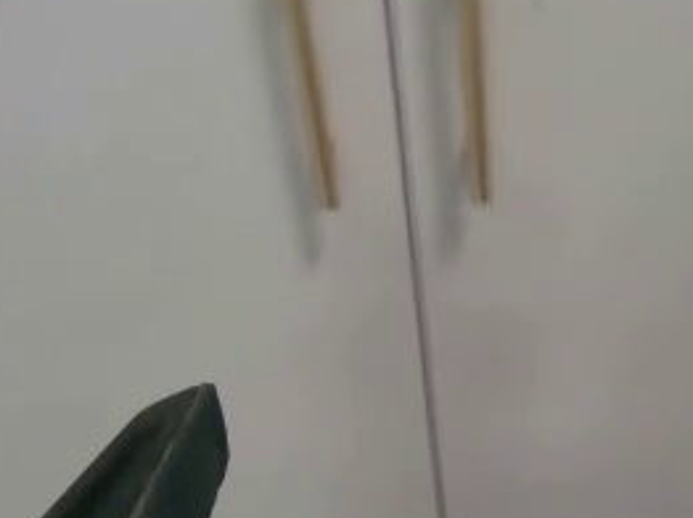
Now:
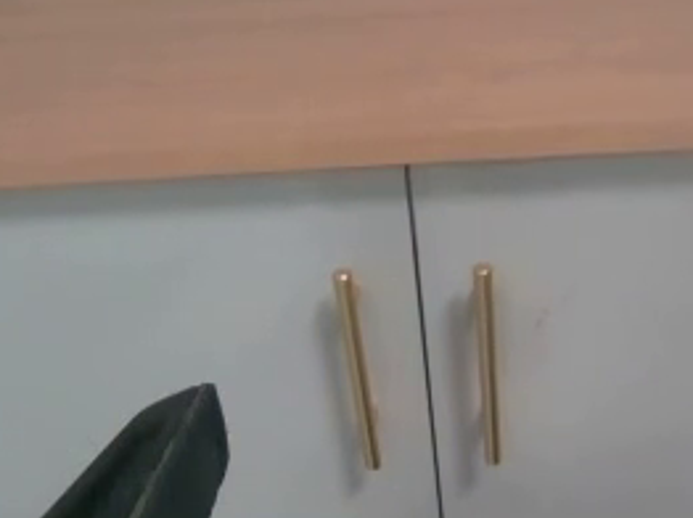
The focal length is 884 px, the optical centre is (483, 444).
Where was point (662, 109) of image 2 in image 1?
out of view
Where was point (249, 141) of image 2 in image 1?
out of view
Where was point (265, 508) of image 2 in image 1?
[202, 279]
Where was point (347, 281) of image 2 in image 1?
out of view
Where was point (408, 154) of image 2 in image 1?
out of view
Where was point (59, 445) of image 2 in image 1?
out of view
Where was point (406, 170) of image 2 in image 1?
out of view
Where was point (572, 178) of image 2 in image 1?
out of view
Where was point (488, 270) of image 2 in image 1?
out of view
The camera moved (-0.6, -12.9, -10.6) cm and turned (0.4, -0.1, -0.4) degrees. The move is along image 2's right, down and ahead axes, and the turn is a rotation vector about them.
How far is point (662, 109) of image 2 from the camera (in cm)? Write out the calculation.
Same point in image 1: out of view, so can't triangulate
Estimated depth ≈ 42.7 cm
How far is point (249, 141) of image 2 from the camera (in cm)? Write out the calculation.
Same point in image 1: out of view, so can't triangulate
Estimated depth ≈ 41.6 cm
